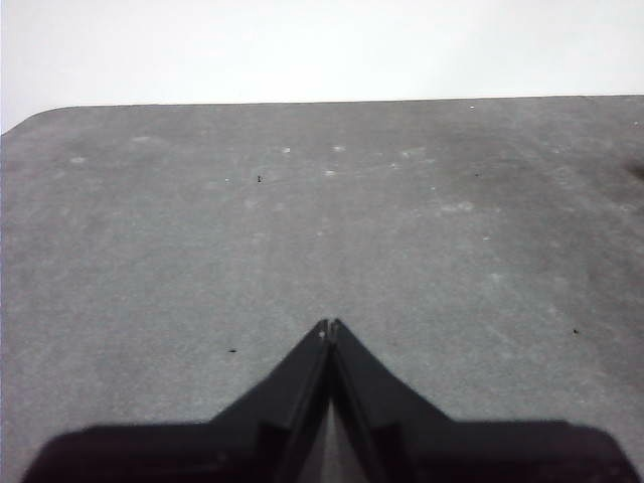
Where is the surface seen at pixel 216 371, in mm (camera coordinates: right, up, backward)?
(-67, -77, -271)

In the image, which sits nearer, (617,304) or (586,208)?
(617,304)

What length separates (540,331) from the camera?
11.58 inches

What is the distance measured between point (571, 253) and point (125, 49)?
631 millimetres

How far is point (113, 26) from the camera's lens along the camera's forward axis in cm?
63.8

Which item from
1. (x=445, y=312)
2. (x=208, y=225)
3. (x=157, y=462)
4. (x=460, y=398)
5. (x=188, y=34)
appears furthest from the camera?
(x=188, y=34)

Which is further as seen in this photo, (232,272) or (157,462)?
(232,272)

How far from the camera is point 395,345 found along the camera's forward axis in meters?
0.28

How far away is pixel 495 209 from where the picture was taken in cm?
42.5

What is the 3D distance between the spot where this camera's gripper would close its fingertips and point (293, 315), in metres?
0.18

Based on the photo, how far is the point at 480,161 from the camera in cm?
51.9

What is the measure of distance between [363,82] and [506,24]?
21.8 cm

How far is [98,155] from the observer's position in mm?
543

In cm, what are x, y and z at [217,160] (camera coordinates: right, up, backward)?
(-12.9, 9.5, -52.9)

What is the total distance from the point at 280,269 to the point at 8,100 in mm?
596

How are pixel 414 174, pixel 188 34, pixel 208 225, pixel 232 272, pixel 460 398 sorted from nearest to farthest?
pixel 460 398
pixel 232 272
pixel 208 225
pixel 414 174
pixel 188 34

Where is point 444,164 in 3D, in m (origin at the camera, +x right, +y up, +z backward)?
(0.129, 0.087, -0.515)

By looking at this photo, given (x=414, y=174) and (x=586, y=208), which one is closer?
(x=586, y=208)

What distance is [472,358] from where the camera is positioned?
276mm

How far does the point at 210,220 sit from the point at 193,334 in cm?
14.5

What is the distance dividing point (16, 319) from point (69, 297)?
3.4cm

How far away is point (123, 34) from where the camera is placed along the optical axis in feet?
2.11

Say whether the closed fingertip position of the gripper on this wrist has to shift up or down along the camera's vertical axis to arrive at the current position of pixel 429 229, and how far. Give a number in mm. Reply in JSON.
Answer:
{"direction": "up", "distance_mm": 38}

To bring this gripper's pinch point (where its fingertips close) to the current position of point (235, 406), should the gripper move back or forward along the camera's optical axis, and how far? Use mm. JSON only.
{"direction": "back", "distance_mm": 47}

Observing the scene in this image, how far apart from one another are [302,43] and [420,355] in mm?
534

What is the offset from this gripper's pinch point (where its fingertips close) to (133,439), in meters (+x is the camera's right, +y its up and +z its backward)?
(-0.024, 0.003, 0.077)

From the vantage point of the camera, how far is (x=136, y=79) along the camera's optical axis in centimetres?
67.9
